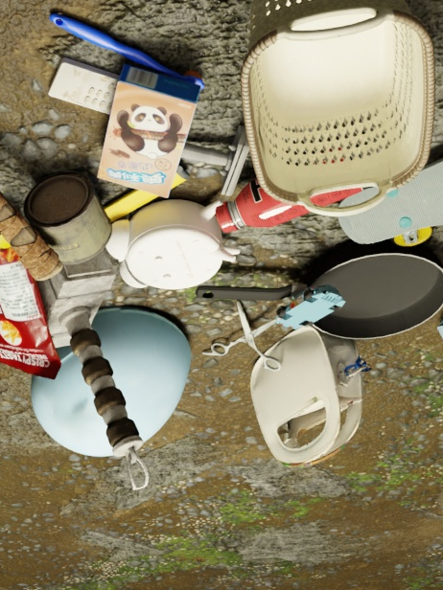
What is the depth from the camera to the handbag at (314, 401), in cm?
133.7
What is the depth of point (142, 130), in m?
0.960
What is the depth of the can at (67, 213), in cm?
107.1
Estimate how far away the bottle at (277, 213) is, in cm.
105.7
